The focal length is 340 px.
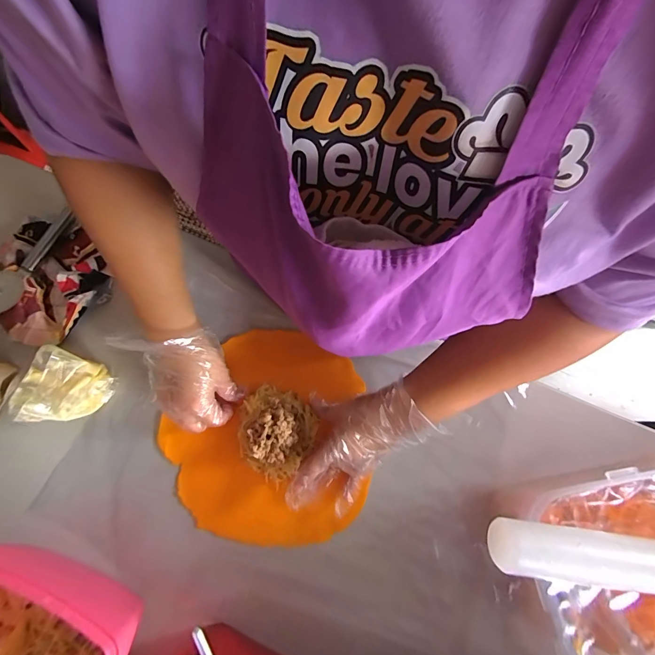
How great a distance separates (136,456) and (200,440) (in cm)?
7.9

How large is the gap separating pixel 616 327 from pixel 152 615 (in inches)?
20.09

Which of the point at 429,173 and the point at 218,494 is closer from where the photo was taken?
the point at 429,173

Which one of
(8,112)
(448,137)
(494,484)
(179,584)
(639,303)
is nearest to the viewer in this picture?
(448,137)

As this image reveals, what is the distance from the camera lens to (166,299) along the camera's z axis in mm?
357

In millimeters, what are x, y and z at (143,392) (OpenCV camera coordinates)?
(-240, 84, 442)

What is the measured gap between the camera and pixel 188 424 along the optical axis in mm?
382

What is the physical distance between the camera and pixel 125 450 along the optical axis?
1.372 ft

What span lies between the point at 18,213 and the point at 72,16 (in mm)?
525

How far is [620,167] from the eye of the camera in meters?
0.145

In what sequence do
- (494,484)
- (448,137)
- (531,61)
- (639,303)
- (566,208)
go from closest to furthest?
(531,61) < (448,137) < (566,208) < (639,303) < (494,484)

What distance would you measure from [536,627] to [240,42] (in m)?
0.451

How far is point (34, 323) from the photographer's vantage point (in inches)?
17.48

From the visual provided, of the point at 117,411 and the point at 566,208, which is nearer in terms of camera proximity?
the point at 566,208

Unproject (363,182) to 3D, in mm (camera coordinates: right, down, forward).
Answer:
(19, -78, 183)

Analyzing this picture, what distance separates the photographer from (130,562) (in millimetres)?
375

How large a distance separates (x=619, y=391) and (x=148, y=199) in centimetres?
161.3

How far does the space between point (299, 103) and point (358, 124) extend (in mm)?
29

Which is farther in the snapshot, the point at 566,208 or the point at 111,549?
the point at 111,549

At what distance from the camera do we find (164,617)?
34.9cm

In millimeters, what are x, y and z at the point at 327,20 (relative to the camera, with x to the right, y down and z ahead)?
(0, -121, 134)

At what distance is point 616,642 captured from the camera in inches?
11.29

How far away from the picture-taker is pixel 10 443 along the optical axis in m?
0.405
